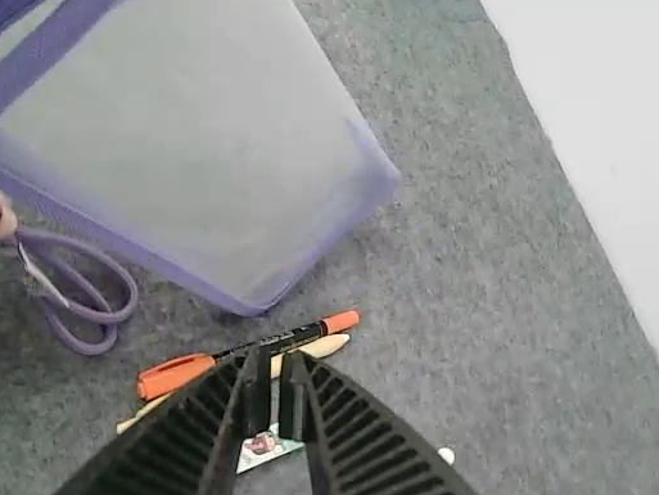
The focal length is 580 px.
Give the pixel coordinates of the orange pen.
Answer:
(177, 374)

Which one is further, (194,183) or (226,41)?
(194,183)

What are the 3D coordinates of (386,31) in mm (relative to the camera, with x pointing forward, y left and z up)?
(502, -48, 184)

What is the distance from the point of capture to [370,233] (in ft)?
1.343

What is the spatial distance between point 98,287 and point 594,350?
386 mm

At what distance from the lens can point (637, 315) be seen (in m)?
0.526

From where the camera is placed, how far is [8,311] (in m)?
0.280

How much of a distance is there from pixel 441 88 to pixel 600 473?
334 mm

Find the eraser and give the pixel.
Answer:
[262, 444]

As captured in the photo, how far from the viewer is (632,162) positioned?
0.508m

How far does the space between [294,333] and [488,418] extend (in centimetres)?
15.7

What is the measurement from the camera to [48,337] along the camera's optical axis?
28.4 cm

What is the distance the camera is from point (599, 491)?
420 mm

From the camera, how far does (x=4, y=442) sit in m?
0.259

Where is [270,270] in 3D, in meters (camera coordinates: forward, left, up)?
(0.316, 0.032, -0.013)

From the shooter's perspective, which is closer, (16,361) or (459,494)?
(459,494)

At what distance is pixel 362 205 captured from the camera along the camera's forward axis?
13.60 inches

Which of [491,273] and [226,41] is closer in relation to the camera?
[226,41]

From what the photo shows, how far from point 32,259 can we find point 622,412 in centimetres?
44.0
